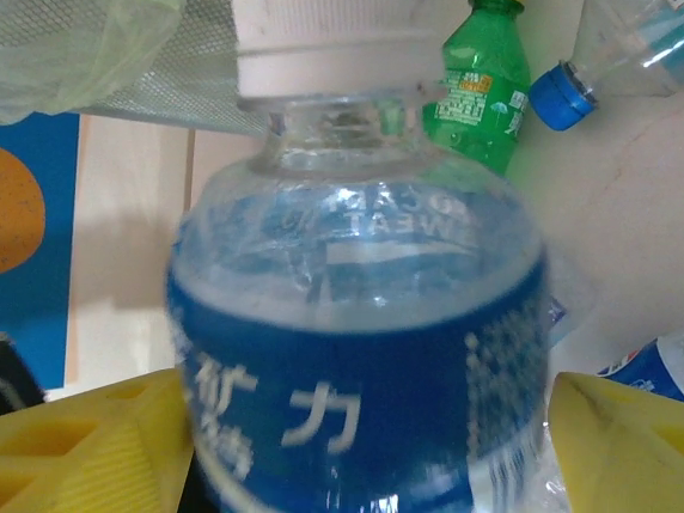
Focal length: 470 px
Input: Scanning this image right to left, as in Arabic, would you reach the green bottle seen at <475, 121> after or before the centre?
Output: before
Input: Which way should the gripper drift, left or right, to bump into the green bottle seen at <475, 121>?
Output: right
